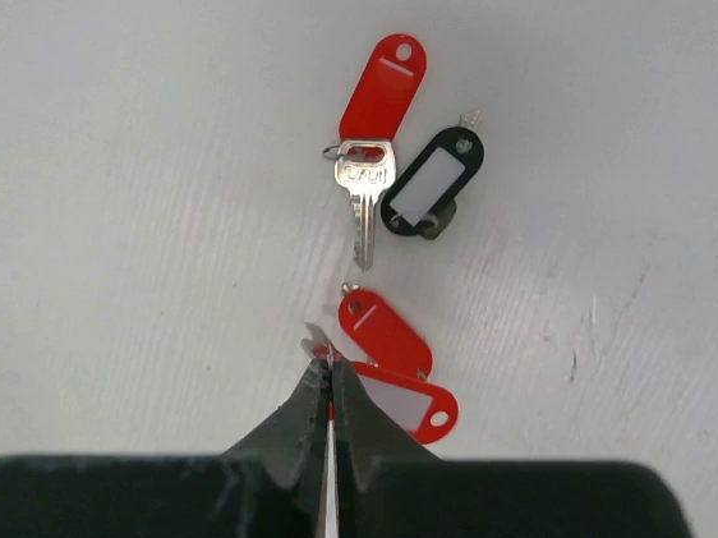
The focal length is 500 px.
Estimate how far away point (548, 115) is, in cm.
18.9
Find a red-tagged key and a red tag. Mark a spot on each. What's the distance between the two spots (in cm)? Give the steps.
Red-tagged key: pixel (369, 320), depth: about 21.1 cm
Red tag: pixel (395, 69), depth: about 19.2 cm
Difference across the image: about 9.8 cm
Depth difference = 21.1 - 19.2 = 1.9 cm
Straight-line distance = sqrt(difference across the image^2 + depth difference^2) = sqrt(9.8^2 + 1.9^2) = 10.0 cm
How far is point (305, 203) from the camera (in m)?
0.211
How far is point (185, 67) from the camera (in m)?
0.206
